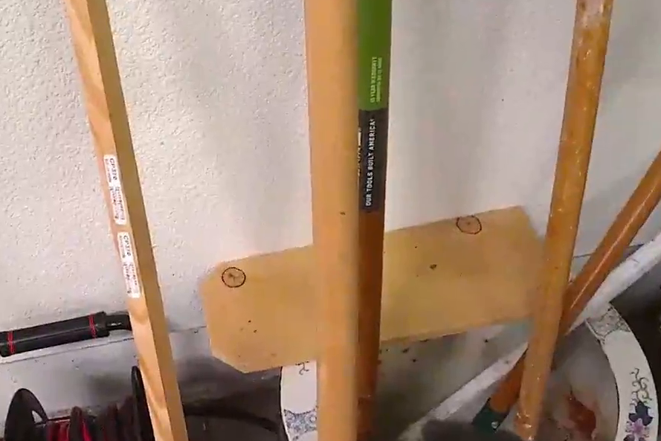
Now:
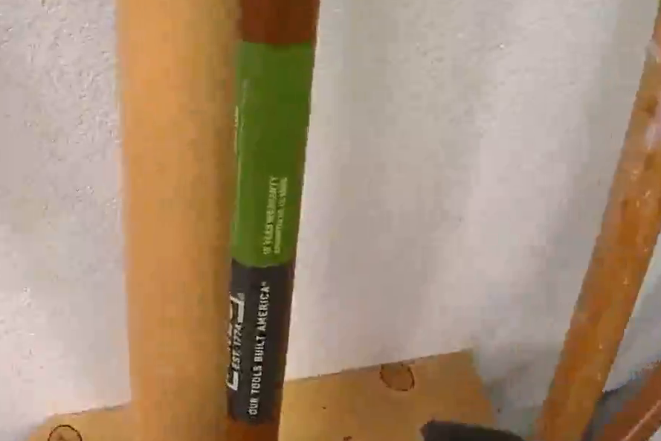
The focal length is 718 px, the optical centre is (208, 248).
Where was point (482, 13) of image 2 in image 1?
out of view
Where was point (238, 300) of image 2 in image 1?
[358, 133]
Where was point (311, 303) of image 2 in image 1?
[402, 177]
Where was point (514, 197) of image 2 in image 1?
[541, 81]
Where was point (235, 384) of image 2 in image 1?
[358, 187]
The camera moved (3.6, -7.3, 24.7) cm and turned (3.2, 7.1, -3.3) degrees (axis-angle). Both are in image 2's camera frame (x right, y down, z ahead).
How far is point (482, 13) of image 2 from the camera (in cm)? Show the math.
In image 1: out of view, so can't triangulate
Estimated depth ≈ 38.1 cm
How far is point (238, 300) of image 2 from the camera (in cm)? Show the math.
In image 1: (358, 133)
Lens distortion: small
Corrected for the turn = (358, 133) rotated by (-3.2, -7.1, 3.3) degrees = (271, 182)
Parallax in y = 182 − 300 = -118 px
Pixels from centre = 182 − 248 = -66 px
Depth = (focal length × move down − pixels from centre × move ahead) ÷ parallax = (718 × (-7.3) − (-66) × 24.7) ÷ (-118) = (-5241.4 − (-1630.2)) ÷ (-118) = -3611.2 ÷ (-118) = 30.6 cm
